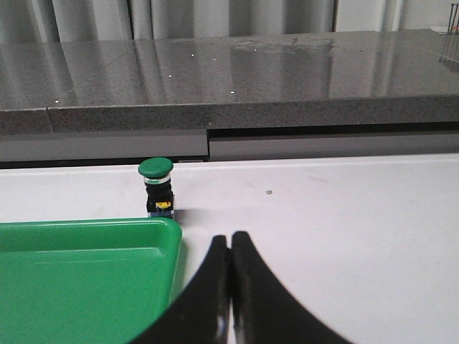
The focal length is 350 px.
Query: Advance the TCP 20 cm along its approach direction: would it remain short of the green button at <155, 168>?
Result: Yes
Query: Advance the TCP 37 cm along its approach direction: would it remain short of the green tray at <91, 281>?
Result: No
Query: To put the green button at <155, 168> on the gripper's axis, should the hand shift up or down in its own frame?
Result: Down
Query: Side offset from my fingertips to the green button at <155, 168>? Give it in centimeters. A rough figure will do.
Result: 8 cm left
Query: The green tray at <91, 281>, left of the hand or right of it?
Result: Left
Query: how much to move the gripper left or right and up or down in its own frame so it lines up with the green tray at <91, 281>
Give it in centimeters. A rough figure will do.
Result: 14 cm left, 16 cm down
